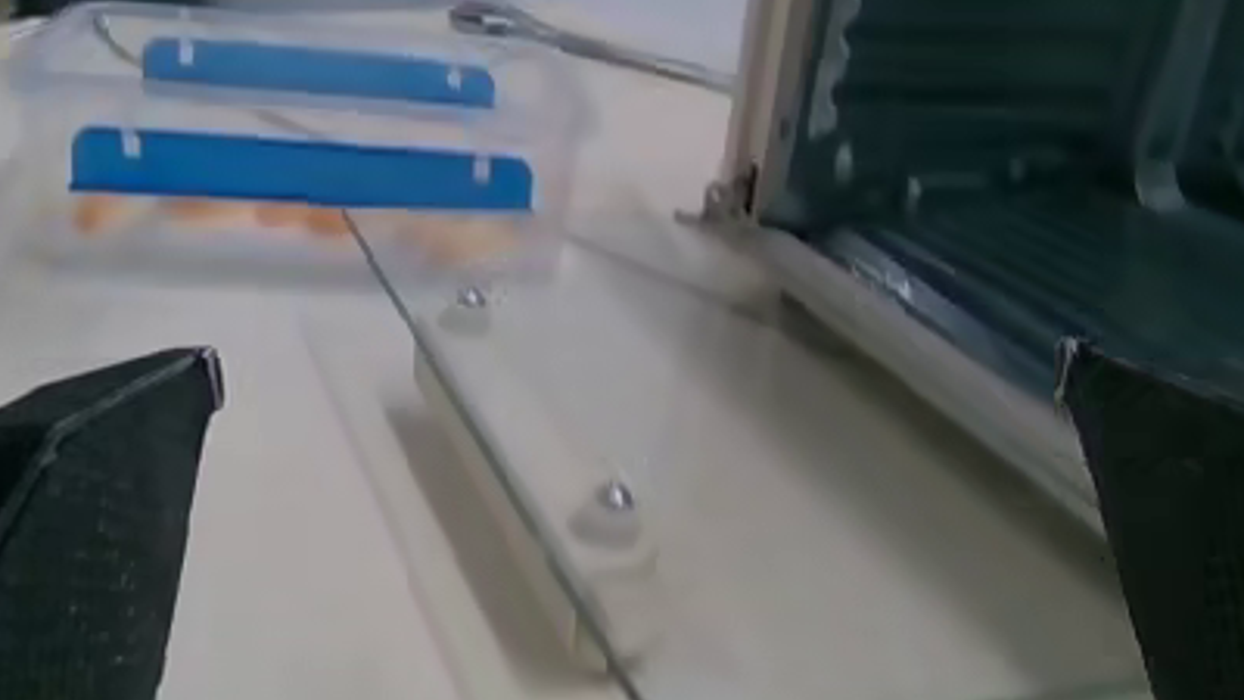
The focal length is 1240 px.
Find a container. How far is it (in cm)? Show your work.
Pixel: (209, 144)
Endpoints: (22, 133), (572, 160)
Apparent size = sqrt((572 - 22)**2 + (160 - 133)**2) = 551 px
Physical size ~ 18.5 cm
Depth = focal length * physical size / apparent size = 1240 * 18.5 / 551 = 41.6 cm
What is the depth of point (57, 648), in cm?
7.1
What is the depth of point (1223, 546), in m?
0.079
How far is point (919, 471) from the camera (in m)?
0.353
